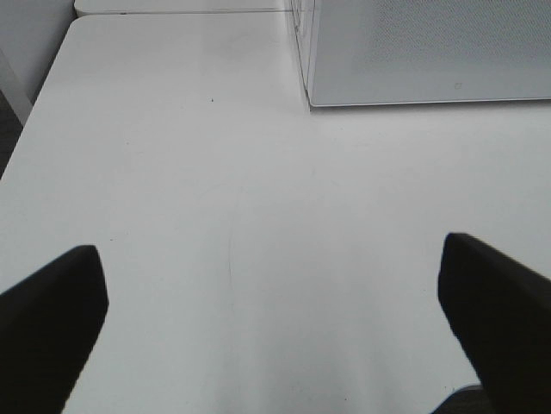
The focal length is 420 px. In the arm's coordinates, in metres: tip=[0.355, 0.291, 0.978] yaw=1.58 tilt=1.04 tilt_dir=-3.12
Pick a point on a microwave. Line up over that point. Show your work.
Microwave: pixel (370, 52)
Going straight down, the gripper lands: below the picture
Gap right in the picture ≈ 0.107 m
Gap up in the picture ≈ 0.359 m
Picture right, in the arm's axes = (cos(yaw), sin(yaw)) = (cos(1.58), sin(1.58)) = (-0.009, 1.000)
Picture up, in the arm's axes = (-sin(yaw), cos(yaw)) = (-1.000, -0.009)
Move = gap right · picture right + gap up · picture up = 0.107 · (-0.009, 1.000) + 0.359 · (-1.000, -0.009) = (-0.360, 0.104) m
Target = tip + move = (0.355, 0.291) + (-0.360, 0.104) = (-0.005, 0.395) m
Length of the move = √((-0.360)² + 0.104²) = 0.375 m
Lined up already (within 0.02 m)? 0.375 ≥ 0.02, so no
